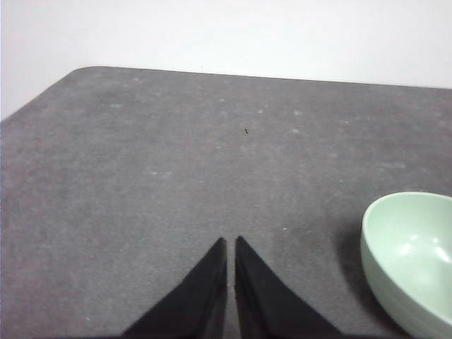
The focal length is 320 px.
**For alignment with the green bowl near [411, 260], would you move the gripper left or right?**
Right.

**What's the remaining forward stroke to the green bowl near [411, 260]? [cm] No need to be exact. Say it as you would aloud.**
Twelve centimetres.

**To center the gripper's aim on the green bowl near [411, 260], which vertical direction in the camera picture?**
Down.

